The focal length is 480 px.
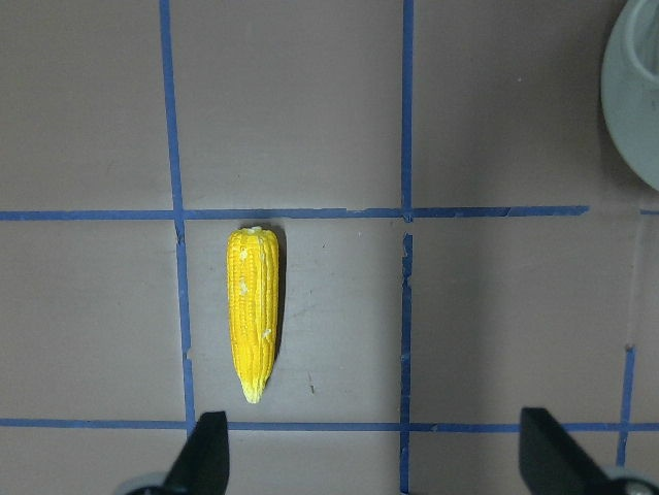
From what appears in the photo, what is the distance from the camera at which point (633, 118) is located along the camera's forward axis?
42.2 centimetres

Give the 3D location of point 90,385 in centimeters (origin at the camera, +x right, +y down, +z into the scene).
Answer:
(-27.3, 15.7, 54.5)

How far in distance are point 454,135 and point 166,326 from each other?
1.213ft

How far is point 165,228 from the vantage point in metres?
0.513

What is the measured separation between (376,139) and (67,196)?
33.3cm

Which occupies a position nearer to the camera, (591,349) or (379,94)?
(379,94)

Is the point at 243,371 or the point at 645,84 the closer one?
the point at 645,84

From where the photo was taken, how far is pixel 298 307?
1.712 ft

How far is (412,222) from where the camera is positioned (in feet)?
1.643

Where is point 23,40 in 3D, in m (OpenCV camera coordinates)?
(-0.312, -0.211, 0.487)

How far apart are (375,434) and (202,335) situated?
0.225 meters

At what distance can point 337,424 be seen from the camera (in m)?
0.541

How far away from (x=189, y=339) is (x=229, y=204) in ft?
0.520

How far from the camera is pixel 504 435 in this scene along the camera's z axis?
0.534 metres

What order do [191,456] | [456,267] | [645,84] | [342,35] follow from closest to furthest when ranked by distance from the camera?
1. [191,456]
2. [645,84]
3. [342,35]
4. [456,267]

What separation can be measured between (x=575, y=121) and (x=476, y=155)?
0.336ft

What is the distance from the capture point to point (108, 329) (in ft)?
1.752

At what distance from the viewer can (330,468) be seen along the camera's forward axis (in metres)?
0.550

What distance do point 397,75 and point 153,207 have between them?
288 mm

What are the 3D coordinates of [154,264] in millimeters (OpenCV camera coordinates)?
(-190, 18, 520)

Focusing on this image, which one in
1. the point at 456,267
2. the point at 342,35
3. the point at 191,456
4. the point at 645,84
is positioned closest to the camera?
the point at 191,456

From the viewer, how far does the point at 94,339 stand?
1.759 ft
